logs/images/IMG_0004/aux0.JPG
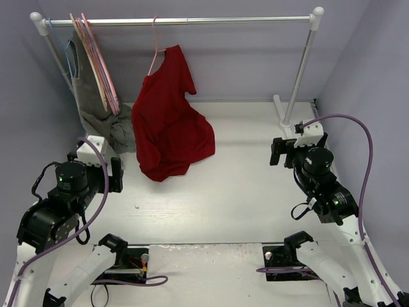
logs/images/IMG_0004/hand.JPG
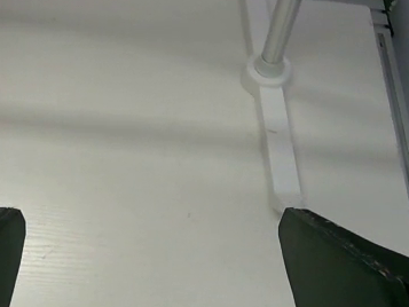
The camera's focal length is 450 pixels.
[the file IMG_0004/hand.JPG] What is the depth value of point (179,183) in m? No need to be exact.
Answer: About 0.50 metres
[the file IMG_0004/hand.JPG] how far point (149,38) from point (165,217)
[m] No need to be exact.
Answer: About 0.25 metres
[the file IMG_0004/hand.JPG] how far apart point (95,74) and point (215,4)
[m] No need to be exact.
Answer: About 0.21 metres
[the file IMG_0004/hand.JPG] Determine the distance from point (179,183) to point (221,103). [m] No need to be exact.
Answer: About 0.12 metres
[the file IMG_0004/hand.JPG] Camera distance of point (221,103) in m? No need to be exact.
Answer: About 0.56 metres
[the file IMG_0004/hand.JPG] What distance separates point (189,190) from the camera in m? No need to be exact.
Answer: About 0.49 metres
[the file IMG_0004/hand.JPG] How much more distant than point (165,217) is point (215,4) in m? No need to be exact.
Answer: About 0.17 metres
